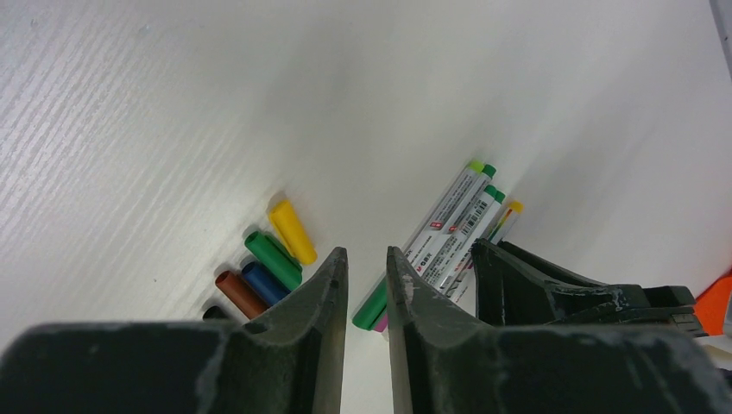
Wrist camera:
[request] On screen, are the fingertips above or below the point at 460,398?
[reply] In the picture, the fingertips are above the point at 460,398.
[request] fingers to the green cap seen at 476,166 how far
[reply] 14.1cm in a straight line.
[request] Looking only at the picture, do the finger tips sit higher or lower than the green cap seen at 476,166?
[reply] In the picture, the finger tips appear lower than the green cap seen at 476,166.
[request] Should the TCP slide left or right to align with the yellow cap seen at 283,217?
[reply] Left, judging by the image.
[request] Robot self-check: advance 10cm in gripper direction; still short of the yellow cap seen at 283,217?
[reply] no
